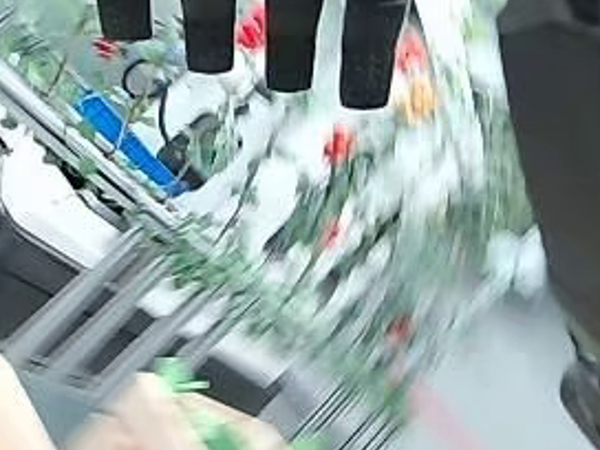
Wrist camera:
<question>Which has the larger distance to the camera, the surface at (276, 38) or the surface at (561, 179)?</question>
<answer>The surface at (276, 38).</answer>
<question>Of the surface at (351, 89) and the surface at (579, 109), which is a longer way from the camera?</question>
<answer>The surface at (351, 89).</answer>
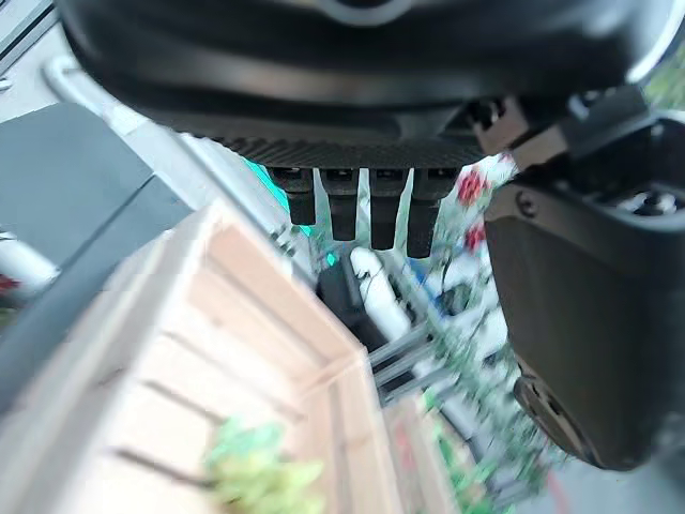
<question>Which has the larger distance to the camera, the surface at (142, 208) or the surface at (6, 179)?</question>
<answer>The surface at (142, 208).</answer>
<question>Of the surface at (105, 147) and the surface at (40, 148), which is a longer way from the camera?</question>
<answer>The surface at (105, 147).</answer>
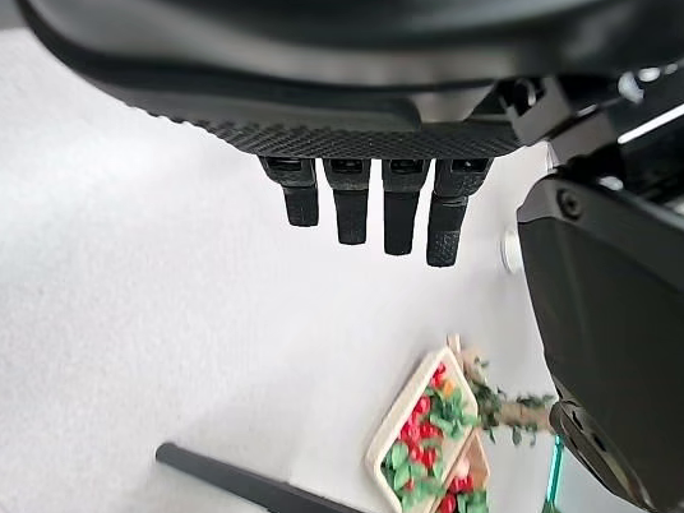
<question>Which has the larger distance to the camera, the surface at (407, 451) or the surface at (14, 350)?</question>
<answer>The surface at (407, 451).</answer>
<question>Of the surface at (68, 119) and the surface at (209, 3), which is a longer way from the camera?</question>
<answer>The surface at (68, 119).</answer>
